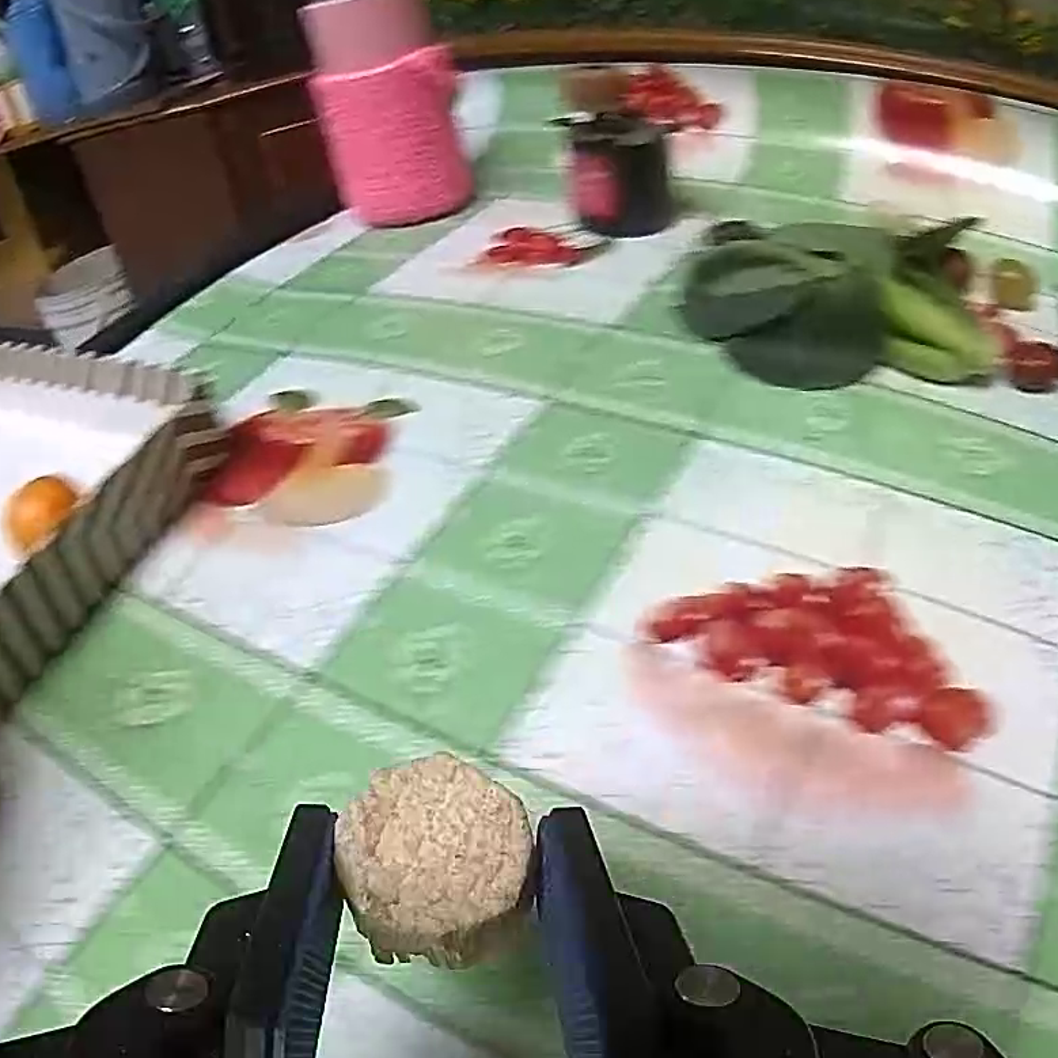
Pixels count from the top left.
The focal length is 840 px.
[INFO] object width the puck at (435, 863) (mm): 27
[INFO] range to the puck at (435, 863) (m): 0.109
